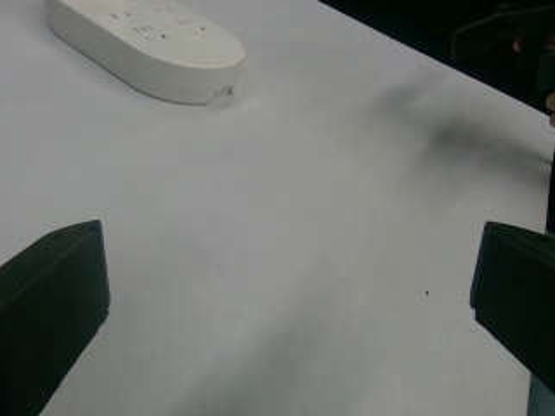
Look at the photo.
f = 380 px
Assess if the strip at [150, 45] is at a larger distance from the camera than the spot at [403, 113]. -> no
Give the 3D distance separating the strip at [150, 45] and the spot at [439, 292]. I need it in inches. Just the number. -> 9.7
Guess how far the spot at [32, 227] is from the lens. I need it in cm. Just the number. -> 16.8
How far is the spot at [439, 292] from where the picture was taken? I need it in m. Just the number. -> 0.225
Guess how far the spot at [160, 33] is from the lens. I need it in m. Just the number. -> 0.276
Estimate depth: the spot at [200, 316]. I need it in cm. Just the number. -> 16.6
